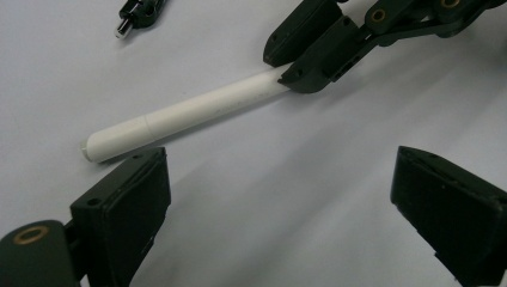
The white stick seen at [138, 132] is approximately 0.012m in width.
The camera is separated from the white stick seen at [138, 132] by 0.116m.
